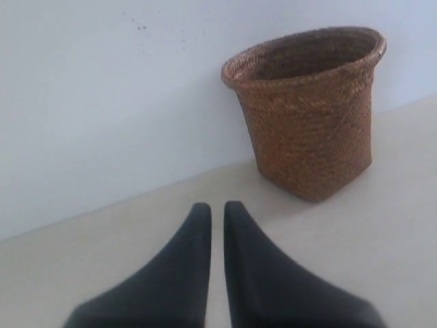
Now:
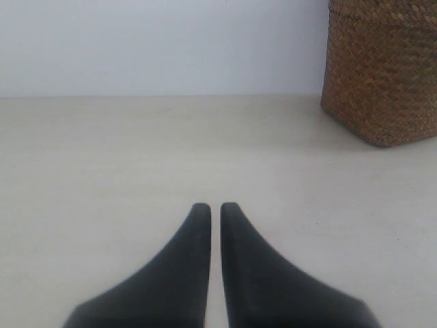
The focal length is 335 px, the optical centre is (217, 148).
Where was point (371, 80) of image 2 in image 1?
[289, 154]
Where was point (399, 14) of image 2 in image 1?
[291, 105]
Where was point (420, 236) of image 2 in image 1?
[365, 288]
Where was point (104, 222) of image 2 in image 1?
out of view
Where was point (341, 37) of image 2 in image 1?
[255, 124]
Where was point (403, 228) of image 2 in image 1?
[349, 284]
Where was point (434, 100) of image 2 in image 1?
[343, 156]
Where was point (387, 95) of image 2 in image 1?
[305, 163]
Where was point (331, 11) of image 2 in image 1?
[240, 102]
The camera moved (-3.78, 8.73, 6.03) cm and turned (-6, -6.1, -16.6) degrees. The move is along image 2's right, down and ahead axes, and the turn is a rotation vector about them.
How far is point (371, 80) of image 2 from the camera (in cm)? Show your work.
Same point in image 1: (289, 154)
Lens distortion: small
Without the rotation = (289, 154) rotated by (6, 6.1, 16.6) degrees = (327, 145)
Shift in y = 145 - 80 = 65 px
Pixels from centre = 145 - 148 = -3 px
Depth = (focal length · move down - pixels from centre · move ahead) / shift = (335 · 8.73 - (-3) · 6.03) / 65 = (2924.55 - (-18.09)) / 65 = 2942.64 / 65 = 45.3 cm
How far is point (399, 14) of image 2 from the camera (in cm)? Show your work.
Same point in image 1: (291, 105)
Lens distortion: small
Without the rotation = (291, 105) rotated by (6, 6.1, 16.6) degrees = (345, 97)
Shift in y = 97 - 14 = 83 px
Pixels from centre = 97 - 148 = -51 px
Depth = (focal length · move down - pixels from centre · move ahead) / shift = (335 · 8.73 - (-51) · 6.03) / 83 = (2924.55 - (-307.53)) / 83 = 3232.08 / 83 = 38.9 cm
